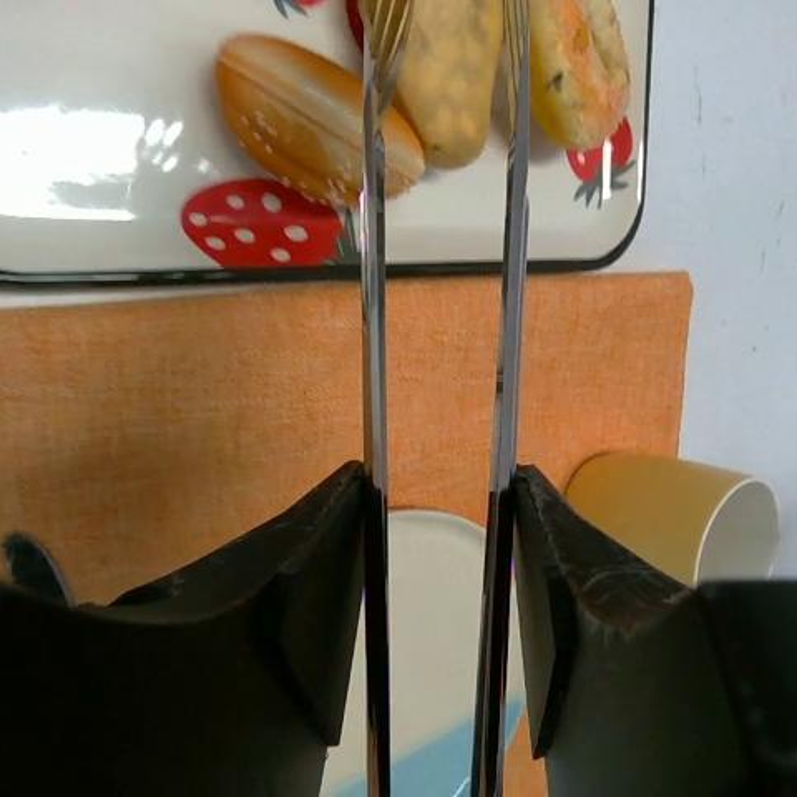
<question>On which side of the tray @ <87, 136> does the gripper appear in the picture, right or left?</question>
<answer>right</answer>
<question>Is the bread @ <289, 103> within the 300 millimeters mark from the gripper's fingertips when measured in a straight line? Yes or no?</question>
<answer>yes</answer>
